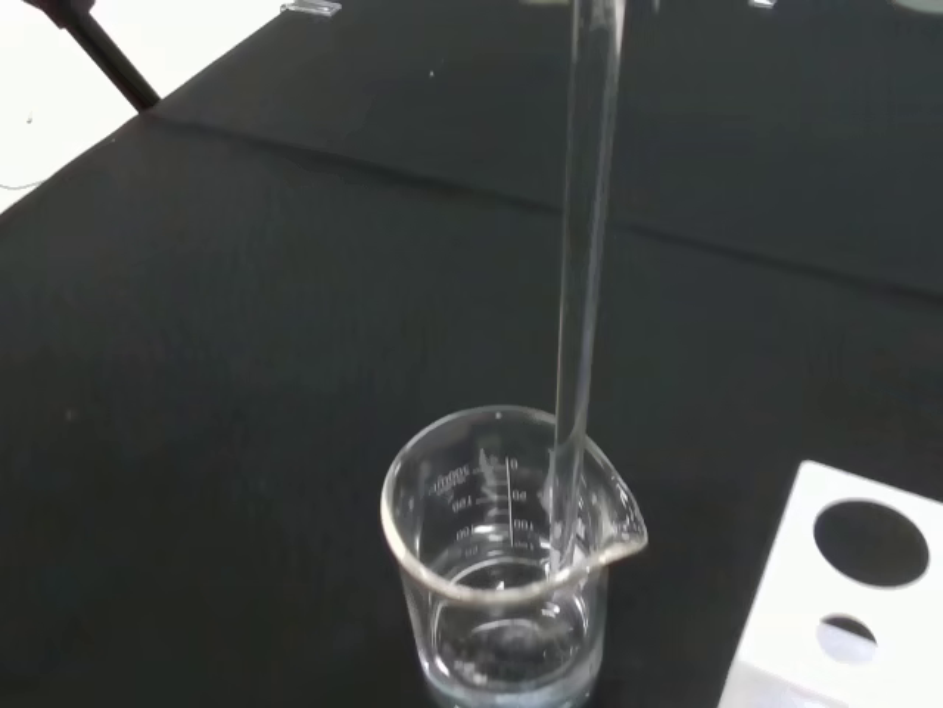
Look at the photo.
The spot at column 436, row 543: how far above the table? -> 4.9 cm
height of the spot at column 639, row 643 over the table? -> 0.0 cm
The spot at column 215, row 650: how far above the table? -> 0.0 cm
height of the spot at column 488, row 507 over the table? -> 5.1 cm
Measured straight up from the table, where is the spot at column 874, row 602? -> 8.4 cm
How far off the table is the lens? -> 30.9 cm
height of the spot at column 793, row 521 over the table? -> 8.4 cm
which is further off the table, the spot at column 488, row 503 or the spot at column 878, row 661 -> the spot at column 878, row 661
